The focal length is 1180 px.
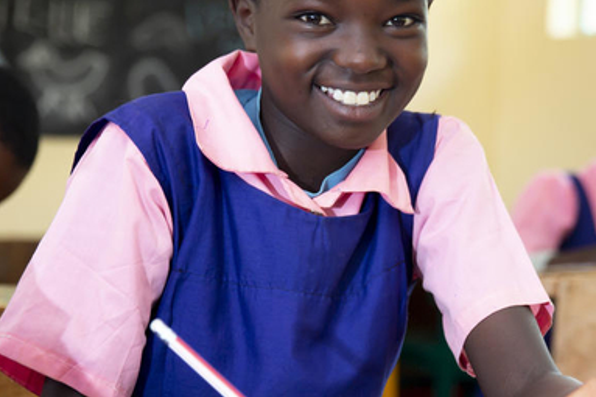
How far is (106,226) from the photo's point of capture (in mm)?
1164

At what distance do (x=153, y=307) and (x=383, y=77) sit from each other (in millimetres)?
339

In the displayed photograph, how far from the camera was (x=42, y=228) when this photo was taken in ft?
15.9

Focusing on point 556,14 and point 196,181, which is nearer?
point 196,181

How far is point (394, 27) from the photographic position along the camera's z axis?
1.24m

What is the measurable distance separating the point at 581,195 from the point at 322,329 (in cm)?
201

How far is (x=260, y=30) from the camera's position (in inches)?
51.1

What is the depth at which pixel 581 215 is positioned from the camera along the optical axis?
3102 millimetres

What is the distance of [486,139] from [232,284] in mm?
4204

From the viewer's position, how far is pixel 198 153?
124 cm

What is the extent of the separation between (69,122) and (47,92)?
14 cm

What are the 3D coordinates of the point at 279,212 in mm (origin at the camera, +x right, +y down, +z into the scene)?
(-19, 15, 1245)

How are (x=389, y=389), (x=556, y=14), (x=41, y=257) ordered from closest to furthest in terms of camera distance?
(x=41, y=257)
(x=389, y=389)
(x=556, y=14)

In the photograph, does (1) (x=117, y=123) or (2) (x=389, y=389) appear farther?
(2) (x=389, y=389)

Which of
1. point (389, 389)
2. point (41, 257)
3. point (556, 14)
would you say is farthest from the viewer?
point (556, 14)

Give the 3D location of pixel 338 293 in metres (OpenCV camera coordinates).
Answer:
(0.04, 0.10, 1.26)

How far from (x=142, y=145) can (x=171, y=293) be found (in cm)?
15

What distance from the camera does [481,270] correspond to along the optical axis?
123 cm

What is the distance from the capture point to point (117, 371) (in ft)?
3.77

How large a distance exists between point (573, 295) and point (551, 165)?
10.0ft

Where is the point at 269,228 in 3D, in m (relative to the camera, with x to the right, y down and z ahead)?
(-0.03, 0.03, 1.24)

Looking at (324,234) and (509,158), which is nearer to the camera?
(324,234)

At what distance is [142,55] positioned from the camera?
469 cm
